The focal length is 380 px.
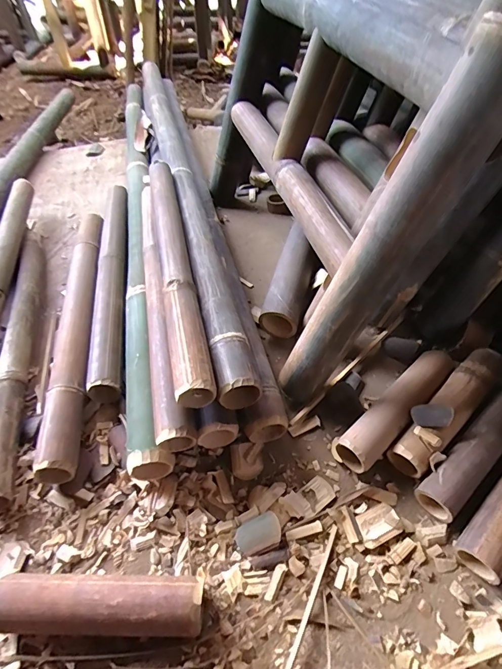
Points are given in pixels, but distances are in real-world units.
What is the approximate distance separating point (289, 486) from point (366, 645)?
195 mm

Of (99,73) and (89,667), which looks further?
(99,73)

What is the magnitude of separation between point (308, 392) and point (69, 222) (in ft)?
2.613

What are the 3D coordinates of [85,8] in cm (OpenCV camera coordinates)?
(-85.1, -167.7, 194.2)

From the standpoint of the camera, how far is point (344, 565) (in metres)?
0.482

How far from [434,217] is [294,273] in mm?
358

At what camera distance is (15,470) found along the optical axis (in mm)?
571

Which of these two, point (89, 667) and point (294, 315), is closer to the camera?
point (89, 667)

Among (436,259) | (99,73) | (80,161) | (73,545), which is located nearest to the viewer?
(73,545)

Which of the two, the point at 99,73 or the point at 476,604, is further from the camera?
the point at 99,73

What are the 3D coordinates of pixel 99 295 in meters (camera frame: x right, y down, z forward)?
(-0.296, -0.076, 0.738)

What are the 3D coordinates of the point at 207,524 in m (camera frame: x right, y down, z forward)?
(-0.059, 0.260, 0.518)

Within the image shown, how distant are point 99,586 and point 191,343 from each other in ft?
1.000

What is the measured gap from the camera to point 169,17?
6.758 feet

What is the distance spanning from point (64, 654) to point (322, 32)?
0.866m

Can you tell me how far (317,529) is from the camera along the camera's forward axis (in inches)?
19.97

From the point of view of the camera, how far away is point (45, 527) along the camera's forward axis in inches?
20.80

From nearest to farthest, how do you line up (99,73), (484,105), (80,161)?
(484,105) → (80,161) → (99,73)

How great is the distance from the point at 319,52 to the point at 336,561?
71.6 cm

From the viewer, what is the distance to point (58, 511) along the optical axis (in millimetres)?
541

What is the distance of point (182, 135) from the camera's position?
3.773 feet

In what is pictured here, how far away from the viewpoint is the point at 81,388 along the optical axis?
604 mm

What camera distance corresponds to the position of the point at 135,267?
2.551 ft
